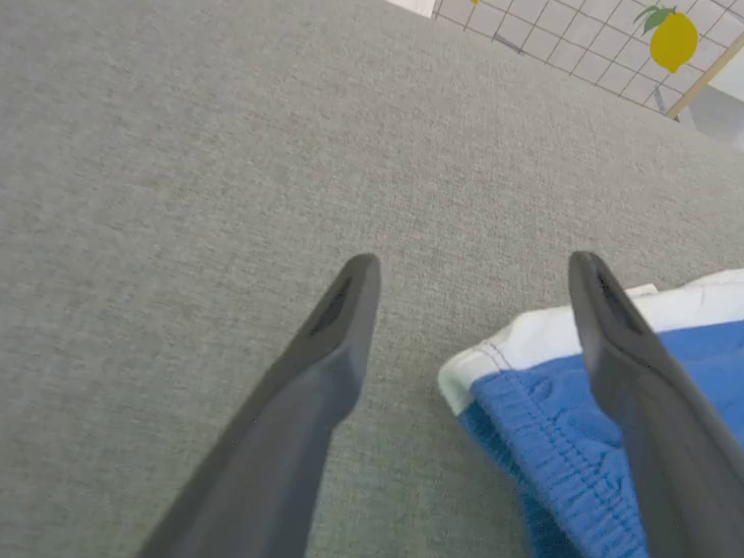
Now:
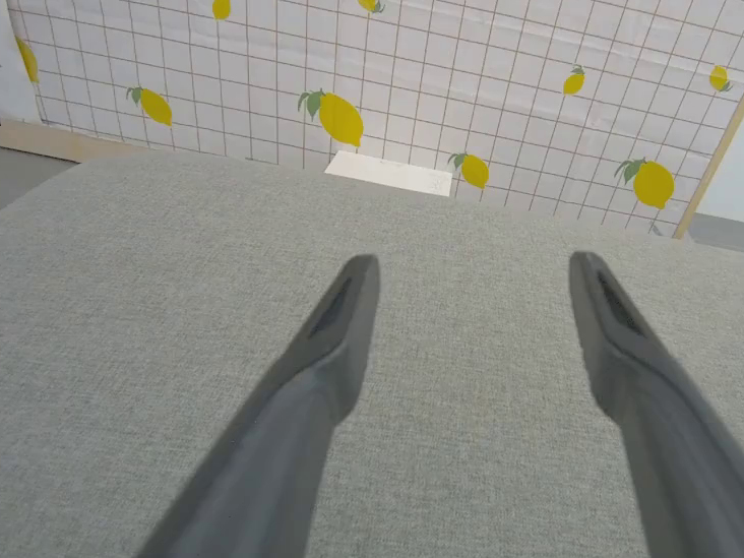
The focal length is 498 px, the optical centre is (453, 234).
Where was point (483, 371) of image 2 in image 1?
[465, 346]
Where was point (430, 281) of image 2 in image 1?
[403, 174]
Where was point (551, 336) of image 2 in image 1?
[564, 291]
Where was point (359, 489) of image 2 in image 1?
out of view
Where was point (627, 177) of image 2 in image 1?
[648, 27]
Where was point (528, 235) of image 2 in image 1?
[546, 111]
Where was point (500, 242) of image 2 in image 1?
[509, 117]
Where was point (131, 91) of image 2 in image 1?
out of view
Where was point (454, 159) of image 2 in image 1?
out of view
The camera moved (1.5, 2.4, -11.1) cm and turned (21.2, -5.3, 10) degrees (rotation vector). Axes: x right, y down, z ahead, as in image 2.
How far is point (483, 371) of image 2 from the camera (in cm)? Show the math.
Match in image 1: (465, 346)
Lens distortion: small
Without the rotation = (465, 346) rotated by (-21.2, 5.3, -10) degrees = (559, 560)
Disparity in y = 560 - 371 = 189 px
Pixels from centre = 560 - 234 = 326 px
Depth = (focal length * move down - pixels from centre * move ahead) / disparity = (498 * 2.4 - 326 * (-11.1)) / 189 = (1195.2 - (-3618.6)) / 189 = 4813.8 / 189 = 25.5 cm
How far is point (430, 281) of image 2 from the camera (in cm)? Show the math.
Match in image 1: (403, 174)
Lens distortion: small
Without the rotation = (403, 174) rotated by (-21.2, 5.3, -10) degrees = (455, 366)
Disparity in y = 366 - 281 = 85 px
Pixels from centre = 366 - 234 = 132 px
Depth = (focal length * move down - pixels from centre * move ahead) / disparity = (498 * 2.4 - 132 * (-11.1)) / 85 = (1195.2 - (-1465.2)) / 85 = 2660.4 / 85 = 31.3 cm
